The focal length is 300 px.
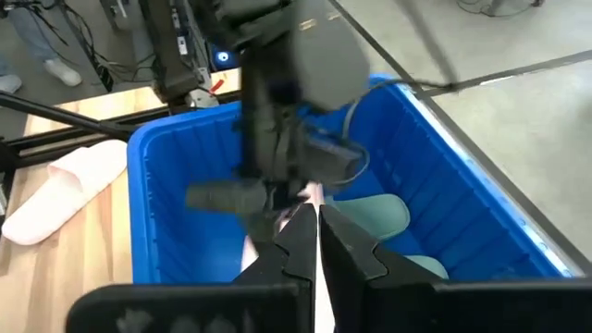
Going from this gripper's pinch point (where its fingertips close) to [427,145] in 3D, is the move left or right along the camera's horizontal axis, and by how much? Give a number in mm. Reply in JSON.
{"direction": "right", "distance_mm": 191}

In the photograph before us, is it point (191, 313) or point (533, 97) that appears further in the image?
point (533, 97)

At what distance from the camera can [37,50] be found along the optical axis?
73.50 inches

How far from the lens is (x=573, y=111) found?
6.790ft

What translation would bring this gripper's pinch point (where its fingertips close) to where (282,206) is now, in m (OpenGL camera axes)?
(-0.022, -0.019, -0.161)

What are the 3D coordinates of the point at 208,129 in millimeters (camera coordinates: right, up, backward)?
(-137, 57, -476)

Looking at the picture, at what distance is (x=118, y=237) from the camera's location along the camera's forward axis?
54.8 cm

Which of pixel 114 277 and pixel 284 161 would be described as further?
pixel 114 277

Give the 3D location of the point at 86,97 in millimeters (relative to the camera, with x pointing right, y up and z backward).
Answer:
(-1394, 449, -1997)

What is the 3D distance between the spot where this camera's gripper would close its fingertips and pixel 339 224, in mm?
22

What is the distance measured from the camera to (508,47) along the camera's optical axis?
254.0cm

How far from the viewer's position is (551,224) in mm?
1546

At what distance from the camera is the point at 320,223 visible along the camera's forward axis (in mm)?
93

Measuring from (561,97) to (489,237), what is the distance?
2.496 meters

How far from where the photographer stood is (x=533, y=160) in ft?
5.917

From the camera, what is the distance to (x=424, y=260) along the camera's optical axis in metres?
0.495

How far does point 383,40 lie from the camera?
8.486 feet

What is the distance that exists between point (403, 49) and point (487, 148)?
1.112 meters

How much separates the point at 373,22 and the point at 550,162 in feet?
5.922

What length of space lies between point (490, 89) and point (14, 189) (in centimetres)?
262.5

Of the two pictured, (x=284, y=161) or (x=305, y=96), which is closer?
(x=305, y=96)

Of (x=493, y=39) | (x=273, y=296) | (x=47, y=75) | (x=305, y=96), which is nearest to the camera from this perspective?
(x=273, y=296)

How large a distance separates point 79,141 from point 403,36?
2642 mm

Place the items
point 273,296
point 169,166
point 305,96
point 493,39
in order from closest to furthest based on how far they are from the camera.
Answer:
1. point 273,296
2. point 305,96
3. point 169,166
4. point 493,39

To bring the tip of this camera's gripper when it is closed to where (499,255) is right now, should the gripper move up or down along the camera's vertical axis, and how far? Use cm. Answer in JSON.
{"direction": "down", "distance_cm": 9.7}

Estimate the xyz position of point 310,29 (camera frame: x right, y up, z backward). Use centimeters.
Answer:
(0.9, 8.8, -19.6)

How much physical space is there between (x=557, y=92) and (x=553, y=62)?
41.7cm
